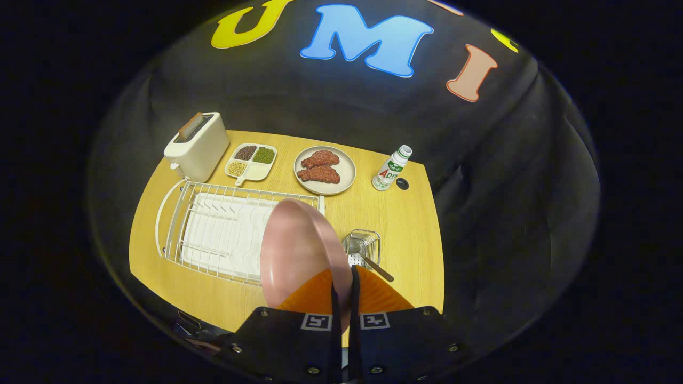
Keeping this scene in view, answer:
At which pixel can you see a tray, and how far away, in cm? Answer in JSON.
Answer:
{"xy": [251, 160], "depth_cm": 50.1}

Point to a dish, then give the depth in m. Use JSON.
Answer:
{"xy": [344, 184], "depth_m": 0.547}

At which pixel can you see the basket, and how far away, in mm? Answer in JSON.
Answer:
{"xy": [368, 240], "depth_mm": 411}

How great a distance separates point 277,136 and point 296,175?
0.248m

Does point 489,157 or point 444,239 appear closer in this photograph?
point 489,157

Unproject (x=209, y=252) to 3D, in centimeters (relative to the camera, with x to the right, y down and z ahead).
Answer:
(-35.5, 15.9, 32.8)

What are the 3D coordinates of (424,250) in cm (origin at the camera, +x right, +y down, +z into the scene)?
(24.5, 18.6, 49.3)

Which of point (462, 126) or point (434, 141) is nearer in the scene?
point (462, 126)

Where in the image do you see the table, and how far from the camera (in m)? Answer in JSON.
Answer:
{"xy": [406, 224], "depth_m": 0.534}

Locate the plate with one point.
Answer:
(296, 248)

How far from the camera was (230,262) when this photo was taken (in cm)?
33.6

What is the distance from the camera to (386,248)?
1.549 ft

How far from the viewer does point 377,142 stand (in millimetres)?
654

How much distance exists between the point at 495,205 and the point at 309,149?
2.715ft

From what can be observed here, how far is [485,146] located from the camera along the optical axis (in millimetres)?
586

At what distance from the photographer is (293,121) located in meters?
0.571

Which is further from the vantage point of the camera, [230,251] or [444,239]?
[444,239]

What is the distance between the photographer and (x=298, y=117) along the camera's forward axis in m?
0.550

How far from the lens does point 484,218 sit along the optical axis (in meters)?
0.624

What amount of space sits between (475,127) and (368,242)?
2.171 feet

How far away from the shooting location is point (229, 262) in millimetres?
335

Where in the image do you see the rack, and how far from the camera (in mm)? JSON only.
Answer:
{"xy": [213, 229], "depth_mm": 363}

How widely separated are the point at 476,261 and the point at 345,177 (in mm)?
752
